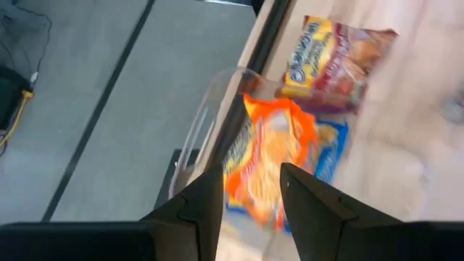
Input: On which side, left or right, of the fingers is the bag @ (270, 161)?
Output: right
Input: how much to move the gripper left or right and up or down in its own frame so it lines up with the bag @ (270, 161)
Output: 2.5 cm to the right and 4.8 cm down
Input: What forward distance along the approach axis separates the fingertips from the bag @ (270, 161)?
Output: 10.7 cm
